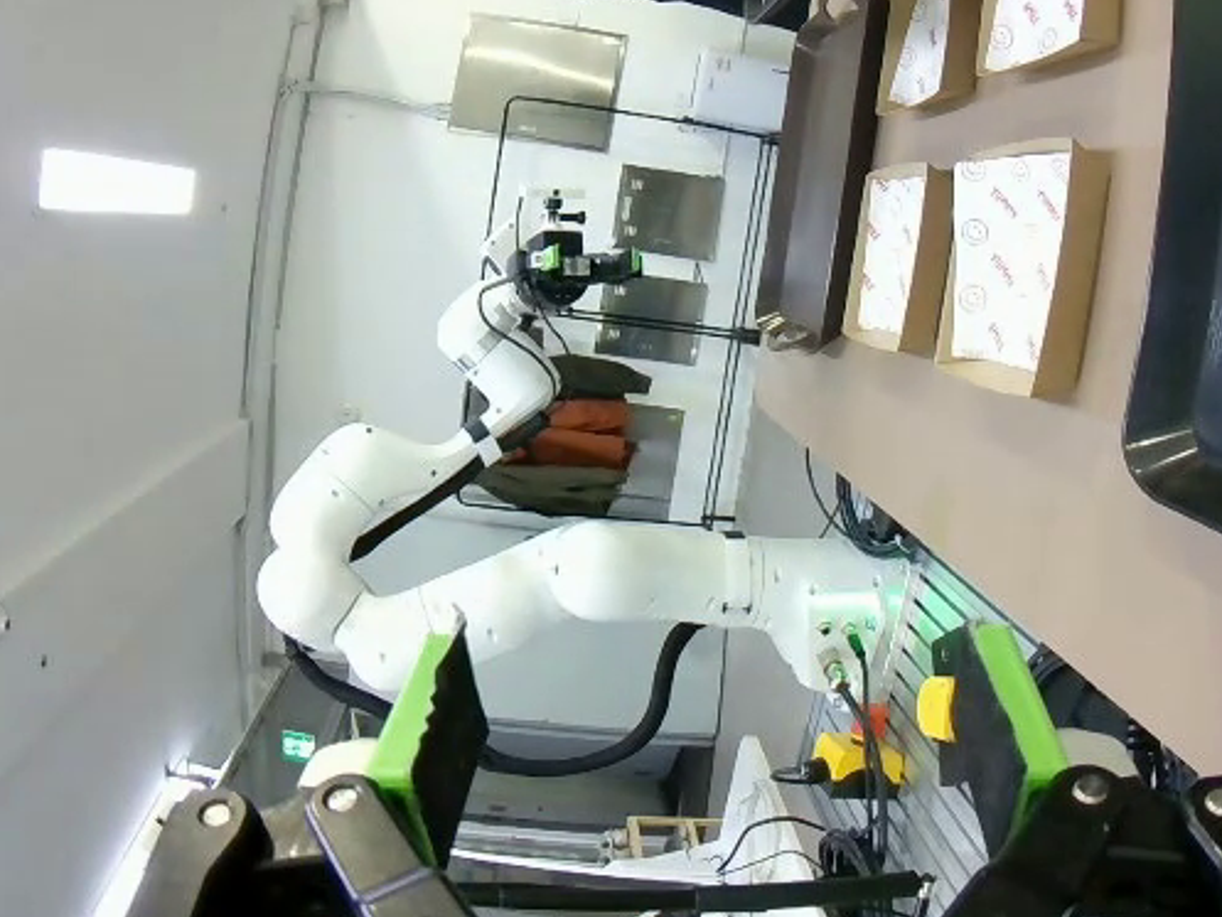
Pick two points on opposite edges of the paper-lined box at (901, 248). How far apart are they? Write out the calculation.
Physical size ≈ 14.8 cm
Edges: (887, 350), (914, 165)
Apparent size = √((914 − 887)² + (350 − 165)²) = 187 px
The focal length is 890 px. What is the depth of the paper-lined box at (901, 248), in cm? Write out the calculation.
Distance = focal length × physical size / apparent size = 890 × 14.8 / 187 = 70.4 cm
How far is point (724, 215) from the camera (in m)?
4.457
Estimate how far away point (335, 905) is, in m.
0.090
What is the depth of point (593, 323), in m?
4.484
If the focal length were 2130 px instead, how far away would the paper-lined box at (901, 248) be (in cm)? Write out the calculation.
Distance = focal length × physical size / apparent size = 2130 × 14.8 / 187 = 168.6 cm
